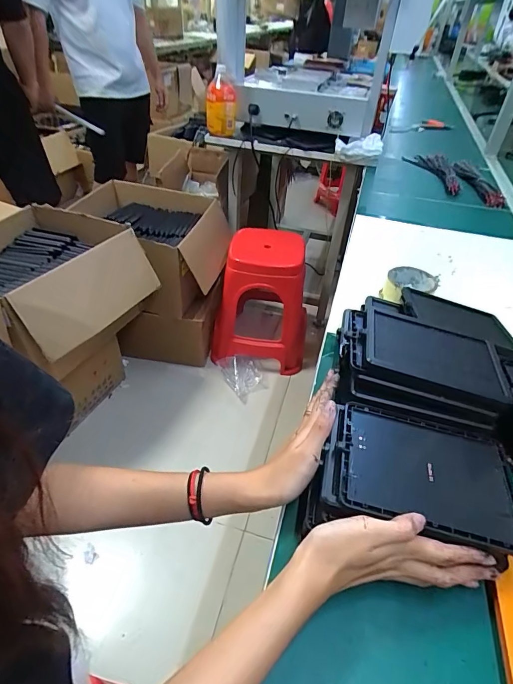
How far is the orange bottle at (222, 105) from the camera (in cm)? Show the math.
Endpoints: (220, 74), (220, 136)
Real size: about 21.8 cm
Size in pixels = 136 - 74 = 62 px
Focal length: about 390 px
Distance from the camera = focal length * real size / size in pixels = 390 * 21.8 / 62 = 137.1 cm
